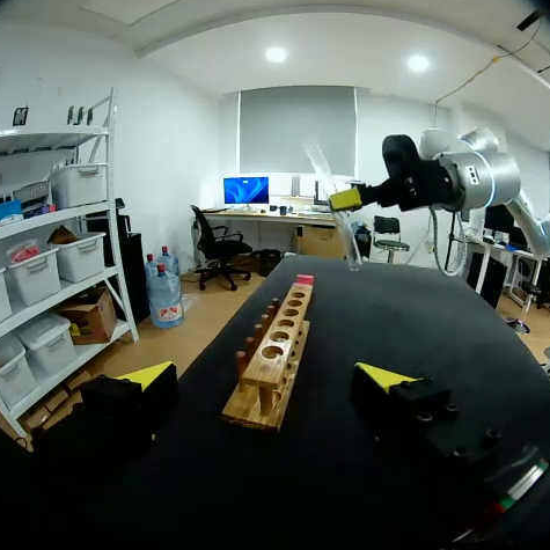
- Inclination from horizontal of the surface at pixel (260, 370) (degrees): 2°
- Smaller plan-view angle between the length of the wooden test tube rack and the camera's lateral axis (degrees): 71°
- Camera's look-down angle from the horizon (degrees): 20°
